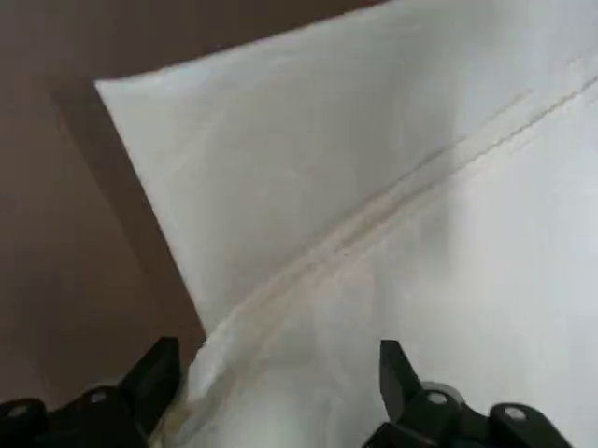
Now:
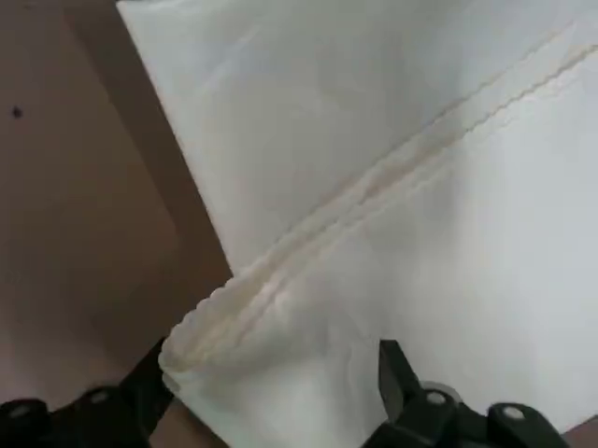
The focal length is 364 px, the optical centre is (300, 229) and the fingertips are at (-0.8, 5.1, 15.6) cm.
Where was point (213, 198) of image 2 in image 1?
[187, 261]
